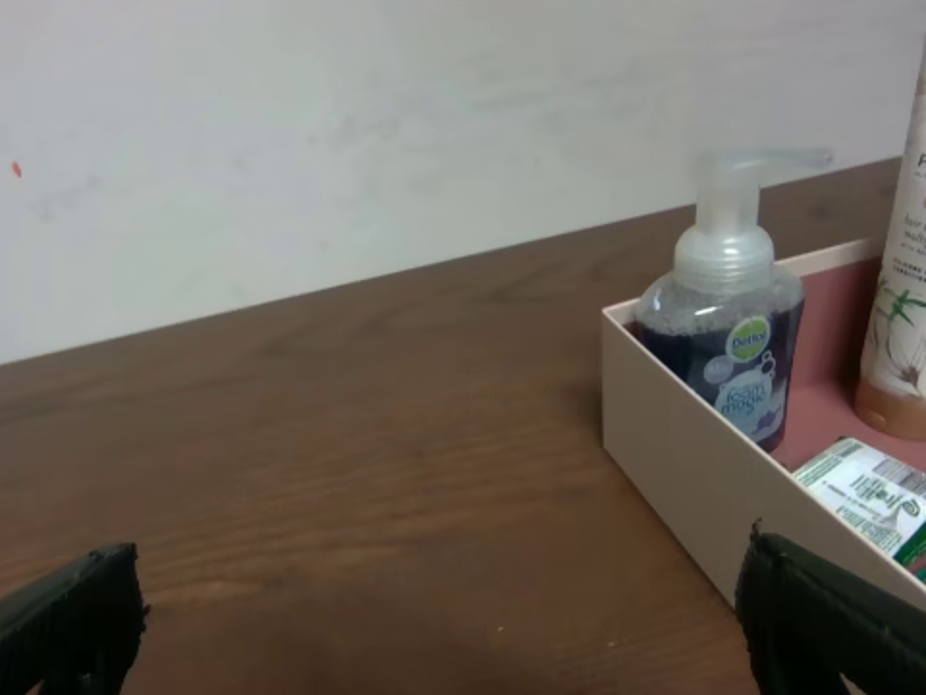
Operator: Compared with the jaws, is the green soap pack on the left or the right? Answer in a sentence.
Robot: I'd say right.
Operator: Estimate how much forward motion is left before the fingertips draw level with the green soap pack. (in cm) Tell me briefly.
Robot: Close to 13.4 centimeters.
